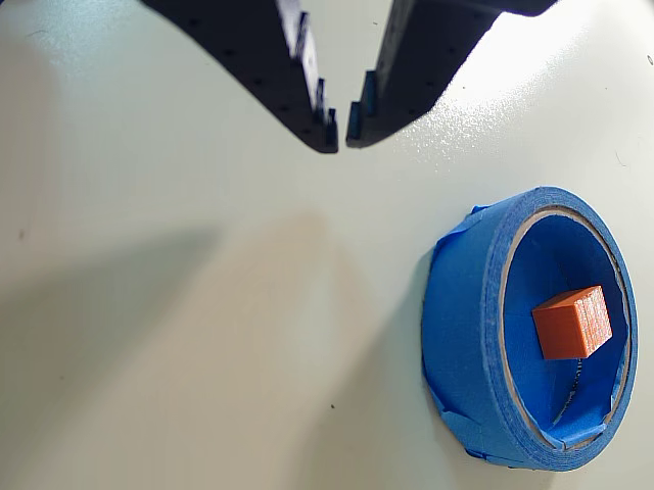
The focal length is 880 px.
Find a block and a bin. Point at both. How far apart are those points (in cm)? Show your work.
Block: at (572, 323), depth ≈ 17.9 cm
Bin: at (465, 307), depth ≈ 16.1 cm
Offset in the image plane ≈ 2.5 cm
Depth offset = 17.9 - 16.1 = 1.8 cm
Straight-line distance = √(offset in the image plane² + depth offset²) = √(2.5² + 1.8²) = 3.1 cm
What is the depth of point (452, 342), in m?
0.163
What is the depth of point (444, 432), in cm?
17.1
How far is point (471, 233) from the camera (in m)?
0.168
